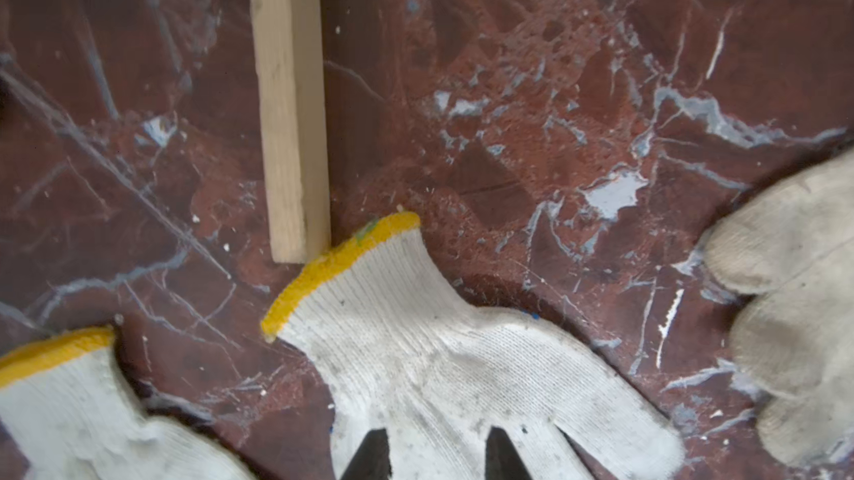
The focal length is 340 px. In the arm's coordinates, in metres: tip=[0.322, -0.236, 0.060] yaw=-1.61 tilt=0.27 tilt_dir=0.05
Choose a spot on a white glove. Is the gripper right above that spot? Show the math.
White glove: pixel (821, 245)
Spot straight below the gripper: (437, 371)
Offset right in the picture: about 0.134 m
Offset up in the picture: about 0.046 m
Picture right, in the arm's axes = (cos(yaw), sin(yaw)) = (cos(-1.61), sin(-1.61)) = (-0.039, -0.999)
Picture up, in the arm's axes = (-sin(yaw), cos(yaw)) = (0.999, -0.039)
Move = offset right * picture right + offset up * picture up = 0.134 * (-0.039, -0.999) + 0.046 * (0.999, -0.039) = (0.041, -0.136) m
New position = tip + move = (0.322, -0.236) + (0.041, -0.136) = (0.363, -0.372) m
Distance to move = sqrt(0.041^2 + (-0.136)^2) = 0.142 m
Lined up (within 0.02 m)? 0.142 >= 0.02, so no
